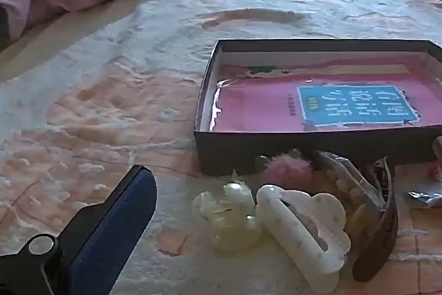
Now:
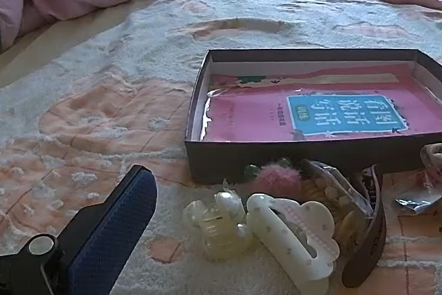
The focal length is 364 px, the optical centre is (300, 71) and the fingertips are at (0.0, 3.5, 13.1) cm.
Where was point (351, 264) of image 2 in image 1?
[362, 257]
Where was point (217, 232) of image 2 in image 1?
[226, 225]
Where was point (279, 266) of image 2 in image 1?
[289, 259]
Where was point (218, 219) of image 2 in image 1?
[227, 211]
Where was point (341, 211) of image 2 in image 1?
[352, 203]
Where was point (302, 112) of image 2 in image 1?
[313, 103]
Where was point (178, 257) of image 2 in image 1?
[186, 249]
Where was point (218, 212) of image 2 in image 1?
[227, 204]
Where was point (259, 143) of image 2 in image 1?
[269, 134]
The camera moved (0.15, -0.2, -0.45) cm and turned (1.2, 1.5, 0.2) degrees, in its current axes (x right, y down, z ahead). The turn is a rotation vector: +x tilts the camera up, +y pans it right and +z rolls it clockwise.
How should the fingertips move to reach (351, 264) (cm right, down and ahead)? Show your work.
Match in image 1: (362, 257)
Lens distortion: too large to triangulate
Depth ~ 18.7 cm
Right of the camera ~ 2.9 cm
Down from the camera ~ 11.0 cm
Offset = (right, down, depth) - fingertips = (2.9, 11.0, 18.7) - (0.0, 3.5, 13.1) = (2.9, 7.5, 5.6) cm
Would closing now pinch that exact spot? no
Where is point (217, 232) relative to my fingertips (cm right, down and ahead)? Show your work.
Match in image 1: (226, 225)
Lens distortion: too large to triangulate
Depth ~ 20.1 cm
Right of the camera ~ -5.1 cm
Down from the camera ~ 9.7 cm
Offset = (right, down, depth) - fingertips = (-5.1, 9.7, 20.1) - (0.0, 3.5, 13.1) = (-5.1, 6.2, 7.0) cm
Would closing now pinch that exact spot? no
